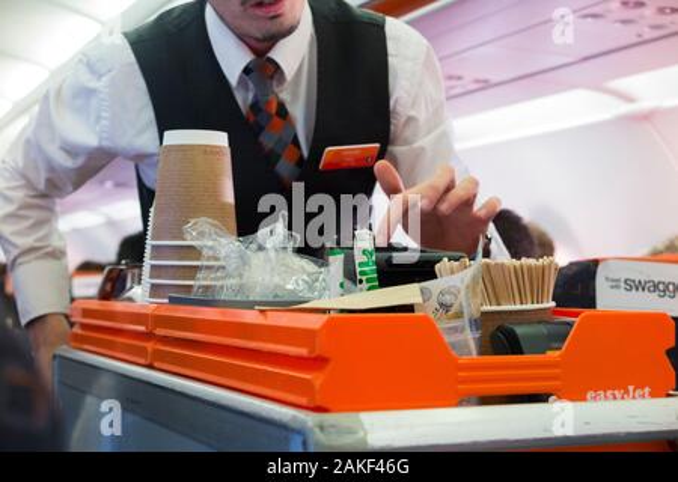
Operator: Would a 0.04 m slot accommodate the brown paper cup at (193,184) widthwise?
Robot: no
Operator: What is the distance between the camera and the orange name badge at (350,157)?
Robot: around 188.4 cm
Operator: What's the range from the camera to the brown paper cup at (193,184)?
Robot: around 150.5 cm
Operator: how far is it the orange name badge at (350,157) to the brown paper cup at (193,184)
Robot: around 42.1 cm
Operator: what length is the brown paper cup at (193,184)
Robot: around 12.4 cm
